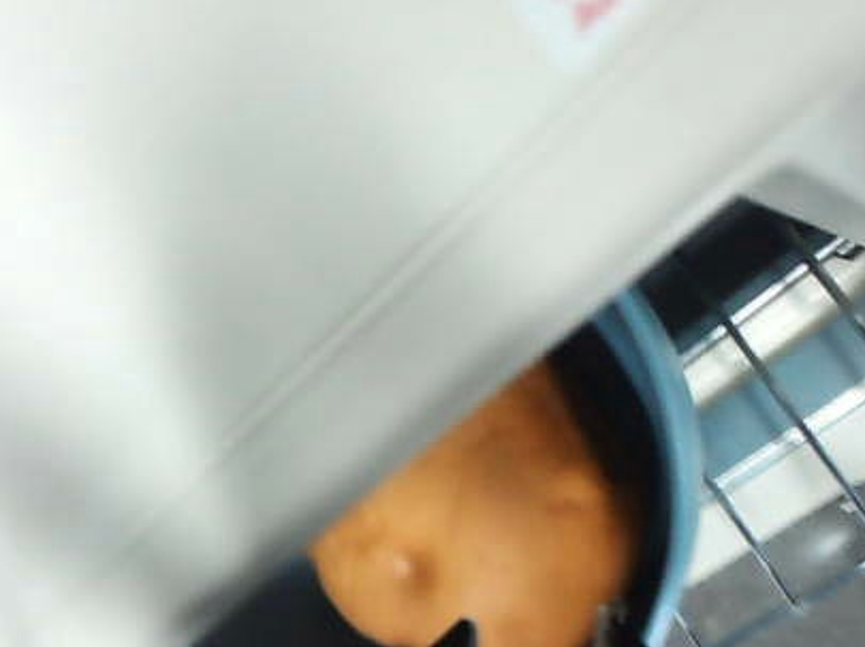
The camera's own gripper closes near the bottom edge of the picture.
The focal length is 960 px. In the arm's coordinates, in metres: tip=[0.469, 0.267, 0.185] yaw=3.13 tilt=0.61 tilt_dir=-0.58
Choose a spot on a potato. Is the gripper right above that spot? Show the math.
Potato: at (488, 532)
Where the gripper would land: (643, 600)
Error right in the picture ≈ -0.026 m
Error up in the picture ≈ 0.011 m
Picture right, in the arm's axes = (cos(yaw), sin(yaw)) = (cos(3.13), sin(3.13)) = (-1.000, 0.012)
Picture up, in the arm's axes = (-sin(yaw), cos(yaw)) = (-0.012, -1.000)
Move = error right · picture right + error up · picture up = -0.026 · (-1.000, 0.012) + 0.011 · (-0.012, -1.000) = (0.026, -0.011) m
Target = tip + move = (0.469, 0.267) + (0.026, -0.011) = (0.495, 0.256) m
Distance to move = √(0.026² + (-0.011)²) = 0.028 m
Lined up (within 0.02 m)? 0.028 ≥ 0.02, so no
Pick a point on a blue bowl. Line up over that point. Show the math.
Blue bowl: at (675, 460)
Where the gripper would land: (643, 600)
Error right in the picture ≈ 0.006 m
Error up in the picture ≈ 0.024 m
Picture right, in the arm's axes = (cos(yaw), sin(yaw)) = (cos(3.13), sin(3.13)) = (-1.000, 0.012)
Picture up, in the arm's axes = (-sin(yaw), cos(yaw)) = (-0.012, -1.000)
Move = error right · picture right + error up · picture up = 0.006 · (-1.000, 0.012) + 0.024 · (-0.012, -1.000) = (-0.006, -0.024) m
Target = tip + move = (0.469, 0.267) + (-0.006, -0.024) = (0.463, 0.243) m
Distance to move = √((-0.006)² + (-0.024)²) = 0.025 m
Lined up to begin with (within 0.02 m)? 0.025 ≥ 0.02, so no
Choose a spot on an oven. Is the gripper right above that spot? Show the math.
Oven: at (167, 225)
Where the gripper would land: (643, 600)
Error right in the picture ≈ -0.014 m
Error up in the picture ≈ 0.051 m
Picture right, in the arm's axes = (cos(yaw), sin(yaw)) = (cos(3.13), sin(3.13)) = (-1.000, 0.012)
Picture up, in the arm's axes = (-sin(yaw), cos(yaw)) = (-0.012, -1.000)
Move = error right · picture right + error up · picture up = -0.014 · (-1.000, 0.012) + 0.051 · (-0.012, -1.000) = (0.013, -0.051) m
Target = tip + move = (0.469, 0.267) + (0.013, -0.051) = (0.482, 0.216) m
Distance to move = √(0.013² + (-0.051)²) = 0.053 m
Lined up (within 0.02 m)? 0.053 ≥ 0.02, so no
